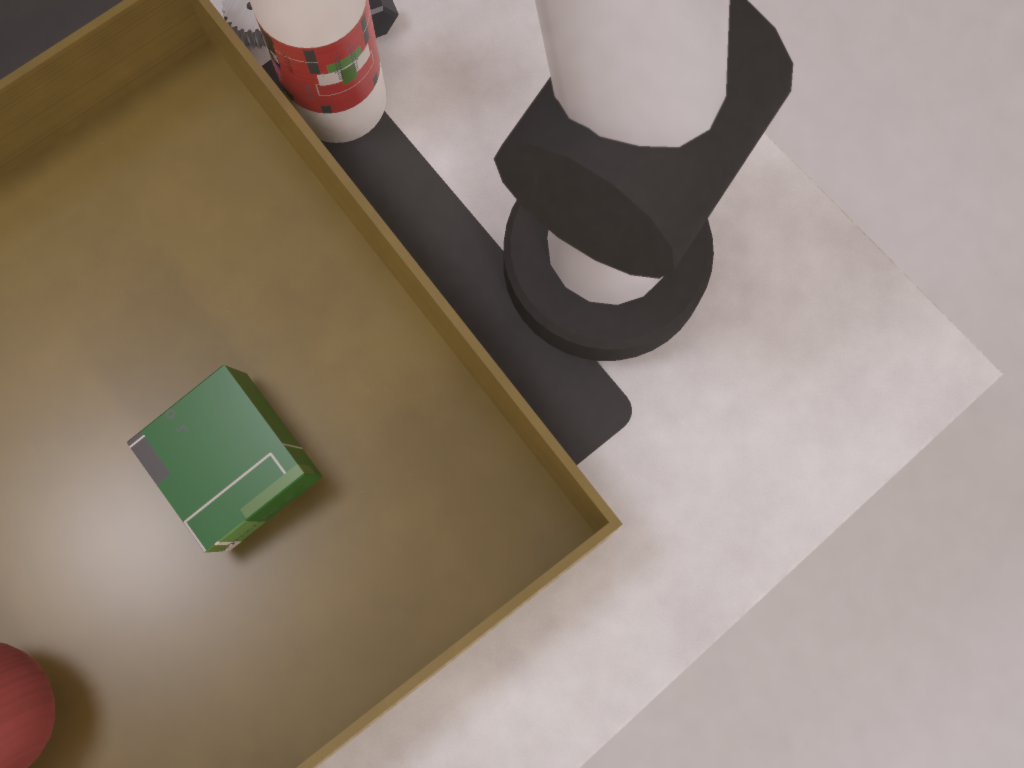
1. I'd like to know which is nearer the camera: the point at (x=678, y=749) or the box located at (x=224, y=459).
box located at (x=224, y=459)
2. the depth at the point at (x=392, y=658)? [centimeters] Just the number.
64.2
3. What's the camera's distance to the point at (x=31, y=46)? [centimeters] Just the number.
112.7
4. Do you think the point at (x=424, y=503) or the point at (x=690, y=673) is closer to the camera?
point at (x=424, y=503)
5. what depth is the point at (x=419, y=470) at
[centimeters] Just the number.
66.6
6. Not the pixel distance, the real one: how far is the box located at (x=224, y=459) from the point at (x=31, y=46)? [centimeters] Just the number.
69.7
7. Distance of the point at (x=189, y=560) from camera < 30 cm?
nope
